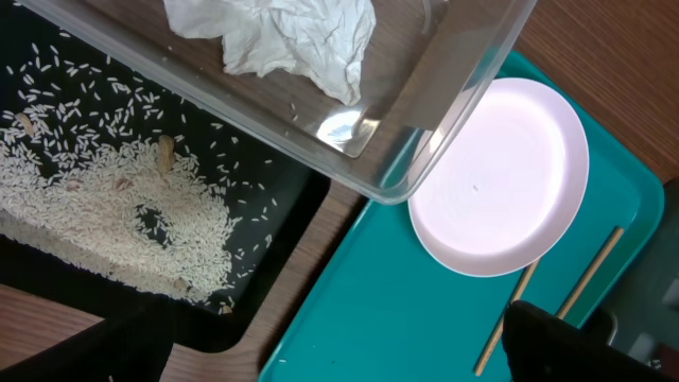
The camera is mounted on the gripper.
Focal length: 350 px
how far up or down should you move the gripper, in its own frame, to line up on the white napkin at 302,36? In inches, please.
up: 2.5 inches

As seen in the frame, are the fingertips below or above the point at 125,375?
above

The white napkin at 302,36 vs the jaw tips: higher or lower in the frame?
higher

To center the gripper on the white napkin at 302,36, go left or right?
left

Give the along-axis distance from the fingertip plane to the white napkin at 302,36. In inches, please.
8.5 inches

